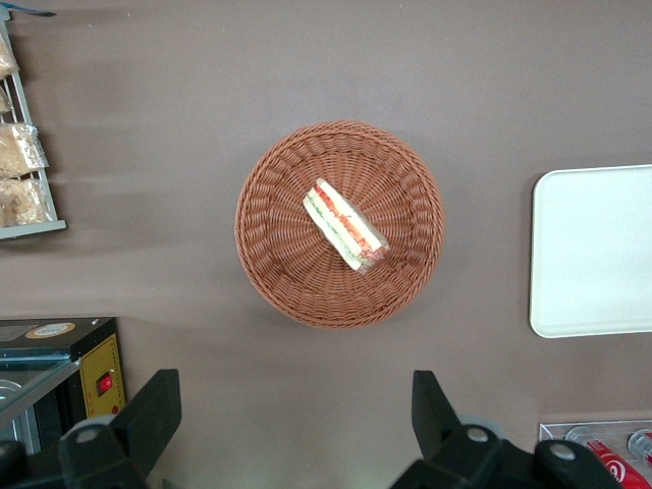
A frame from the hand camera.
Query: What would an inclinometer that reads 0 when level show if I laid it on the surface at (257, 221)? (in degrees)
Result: 56
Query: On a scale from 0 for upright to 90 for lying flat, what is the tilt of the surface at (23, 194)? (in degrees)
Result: 74
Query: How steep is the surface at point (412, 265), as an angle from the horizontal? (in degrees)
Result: 52
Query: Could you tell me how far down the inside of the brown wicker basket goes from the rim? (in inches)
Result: 1.8
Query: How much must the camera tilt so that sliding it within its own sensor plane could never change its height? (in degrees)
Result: 9
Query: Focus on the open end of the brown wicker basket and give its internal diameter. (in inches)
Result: 10.8
